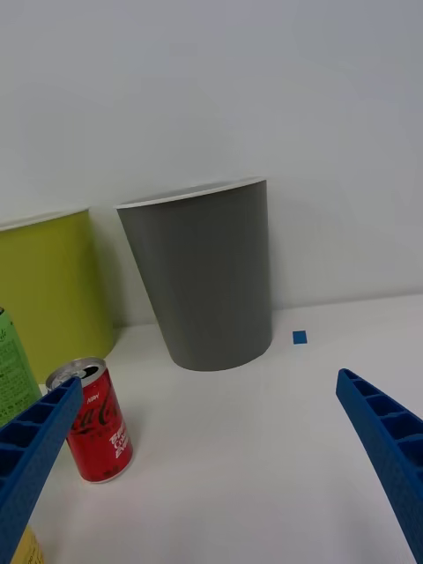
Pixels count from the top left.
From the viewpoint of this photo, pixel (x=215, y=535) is 10in away.
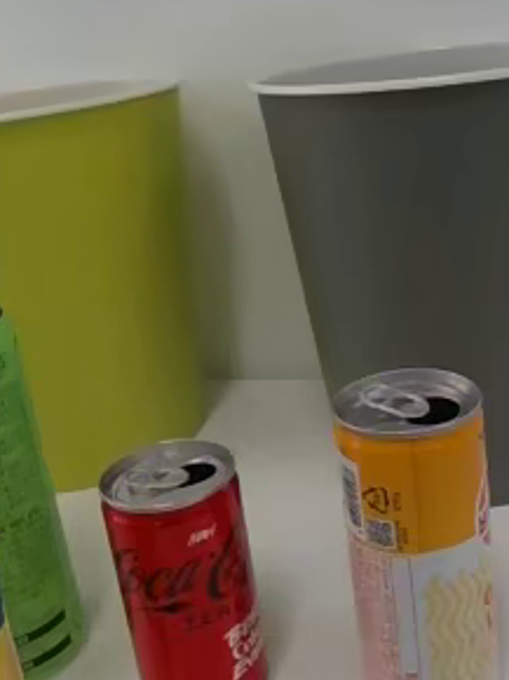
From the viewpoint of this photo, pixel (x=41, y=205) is 20in away.
